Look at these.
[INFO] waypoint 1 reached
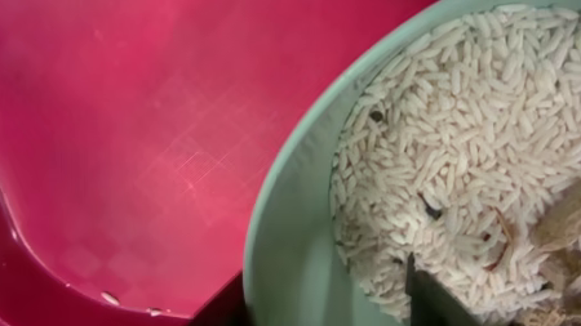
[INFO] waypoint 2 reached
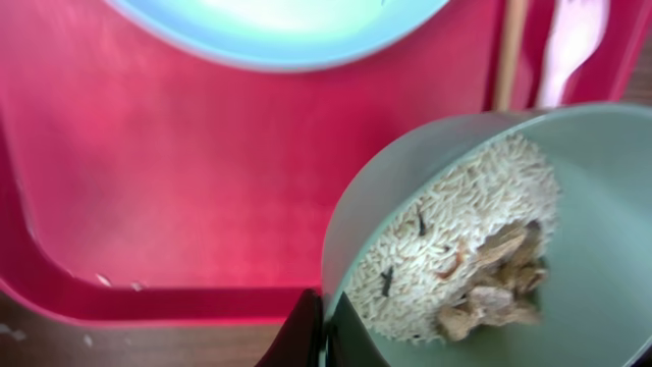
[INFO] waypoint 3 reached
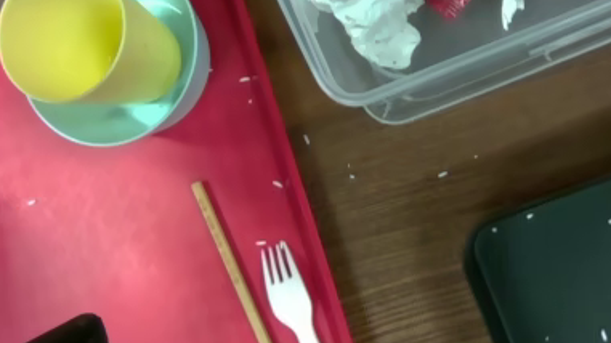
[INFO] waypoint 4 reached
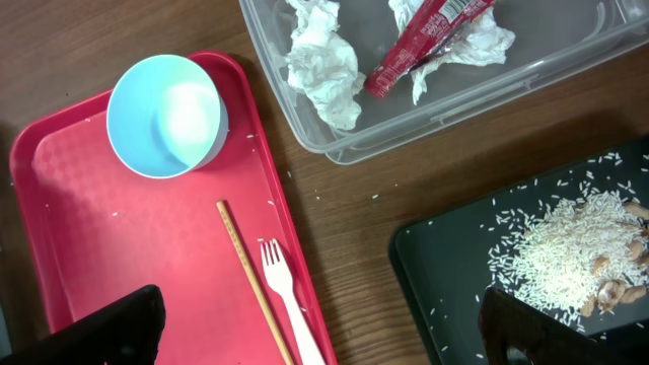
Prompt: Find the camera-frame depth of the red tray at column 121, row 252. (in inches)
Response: Roughly 14.3 in.

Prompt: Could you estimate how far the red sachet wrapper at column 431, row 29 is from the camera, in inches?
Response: Roughly 11.5 in.

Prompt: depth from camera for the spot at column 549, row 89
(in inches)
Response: Roughly 12.1 in.

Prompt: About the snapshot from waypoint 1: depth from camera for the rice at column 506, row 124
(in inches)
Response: Roughly 3.6 in.

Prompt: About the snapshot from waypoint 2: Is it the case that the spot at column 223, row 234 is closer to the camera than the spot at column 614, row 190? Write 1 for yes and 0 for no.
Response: 0

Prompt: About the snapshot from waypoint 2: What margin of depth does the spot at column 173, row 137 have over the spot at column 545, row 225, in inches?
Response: Roughly 1.1 in.

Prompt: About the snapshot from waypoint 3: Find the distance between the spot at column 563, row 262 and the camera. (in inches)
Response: Roughly 11.8 in.

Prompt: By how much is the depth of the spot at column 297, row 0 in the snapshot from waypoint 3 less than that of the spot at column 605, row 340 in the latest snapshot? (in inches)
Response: 2.1 in.

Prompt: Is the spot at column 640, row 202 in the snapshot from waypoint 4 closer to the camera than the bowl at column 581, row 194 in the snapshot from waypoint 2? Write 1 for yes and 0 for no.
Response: 0

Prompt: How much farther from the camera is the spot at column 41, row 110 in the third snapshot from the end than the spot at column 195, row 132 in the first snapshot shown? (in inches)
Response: 0.9 in.

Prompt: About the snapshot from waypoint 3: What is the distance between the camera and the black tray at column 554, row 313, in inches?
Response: Roughly 11.8 in.

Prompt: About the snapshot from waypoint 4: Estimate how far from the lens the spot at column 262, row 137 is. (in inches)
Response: Roughly 13.1 in.

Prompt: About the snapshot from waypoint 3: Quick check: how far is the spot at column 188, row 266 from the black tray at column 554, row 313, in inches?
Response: Roughly 9.2 in.

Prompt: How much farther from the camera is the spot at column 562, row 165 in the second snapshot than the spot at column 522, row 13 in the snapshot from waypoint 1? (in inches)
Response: 1.4 in.

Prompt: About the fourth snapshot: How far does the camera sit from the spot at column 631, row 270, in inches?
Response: Roughly 11.3 in.

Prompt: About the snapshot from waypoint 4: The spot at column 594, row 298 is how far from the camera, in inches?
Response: Roughly 11.5 in.

